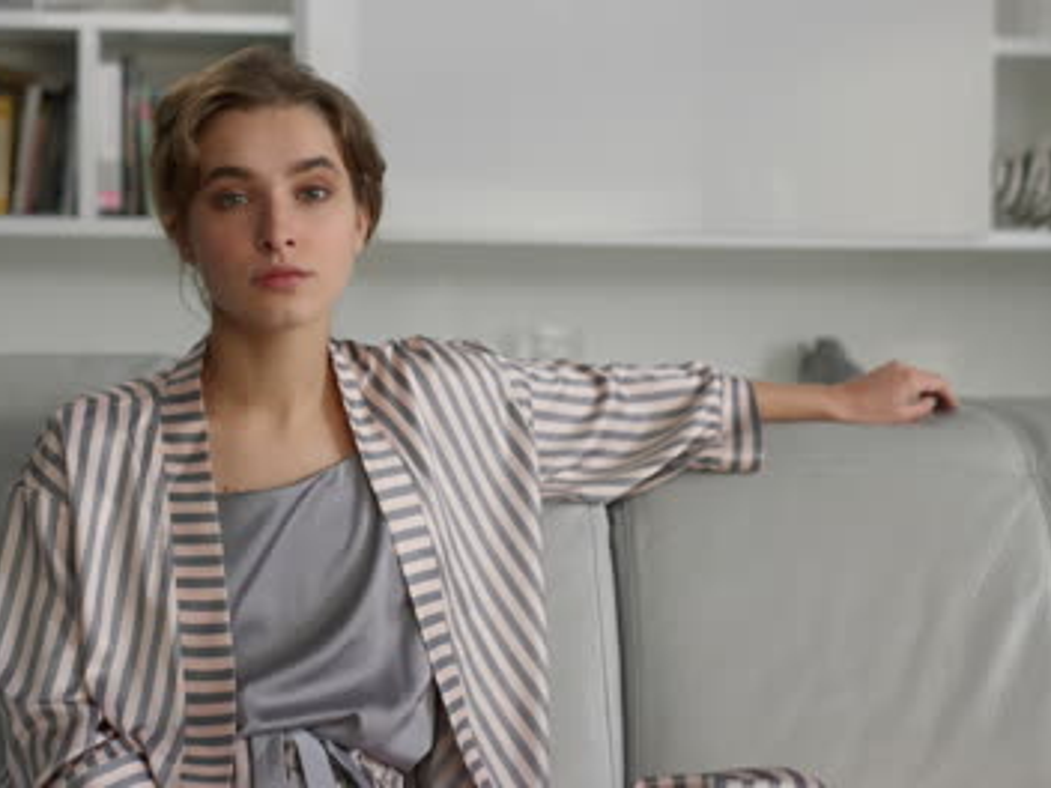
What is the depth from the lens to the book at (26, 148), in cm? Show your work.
Opposite edges: (34, 84), (21, 214)
Real span across the line of sight: about 23.4 cm
Span in the image = sqrt((34 - 21)^2 + (214 - 84)^2) = 131 px
Focal length: about 1640 px
Depth = focal length * real span / span in the image = 1640 * 23.4 / 131 = 292.9 cm
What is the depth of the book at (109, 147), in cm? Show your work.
Opposite edges: (109, 60), (109, 215)
Real span across the line of sight: about 27.3 cm
Span in the image = 215 - 60 = 155 px
Depth = focal length * real span / span in the image = 1640 * 27.3 / 155 = 288.9 cm
